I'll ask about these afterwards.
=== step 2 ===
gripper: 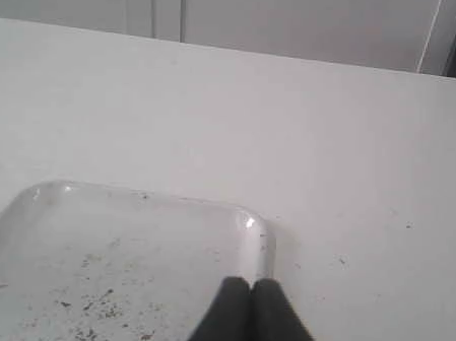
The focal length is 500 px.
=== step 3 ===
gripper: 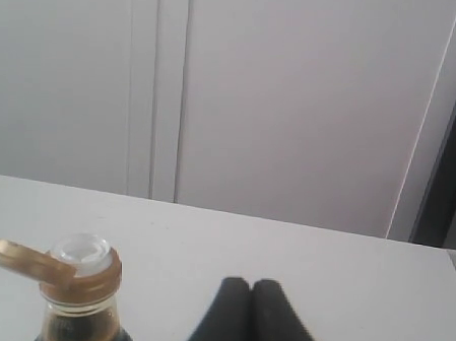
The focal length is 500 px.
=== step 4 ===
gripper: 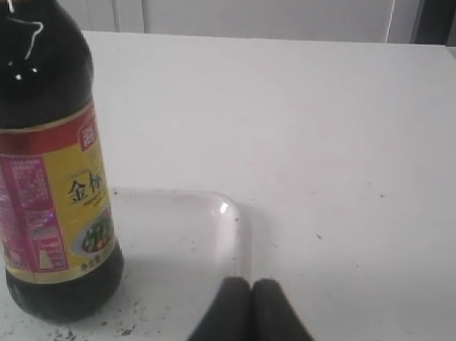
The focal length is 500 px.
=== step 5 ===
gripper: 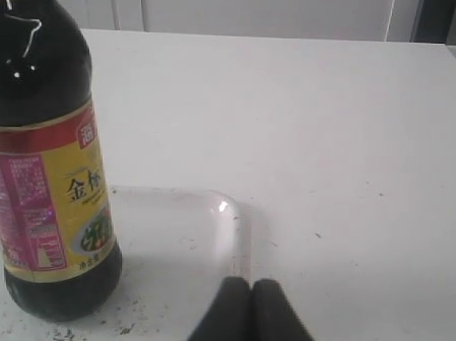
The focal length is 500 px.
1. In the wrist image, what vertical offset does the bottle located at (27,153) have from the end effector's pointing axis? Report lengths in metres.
Up by 0.004 meters.
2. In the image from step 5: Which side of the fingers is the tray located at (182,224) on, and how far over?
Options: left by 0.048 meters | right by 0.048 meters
left by 0.048 meters
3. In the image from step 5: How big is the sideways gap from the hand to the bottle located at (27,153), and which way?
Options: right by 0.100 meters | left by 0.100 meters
left by 0.100 meters
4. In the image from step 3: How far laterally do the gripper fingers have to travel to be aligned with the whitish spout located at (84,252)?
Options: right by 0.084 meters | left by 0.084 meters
left by 0.084 meters
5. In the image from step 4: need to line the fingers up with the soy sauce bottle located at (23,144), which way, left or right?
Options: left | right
left
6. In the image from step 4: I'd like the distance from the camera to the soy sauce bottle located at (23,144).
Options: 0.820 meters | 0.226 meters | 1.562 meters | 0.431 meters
0.226 meters
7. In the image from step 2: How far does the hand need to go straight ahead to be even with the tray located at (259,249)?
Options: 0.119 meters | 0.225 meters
0.225 meters
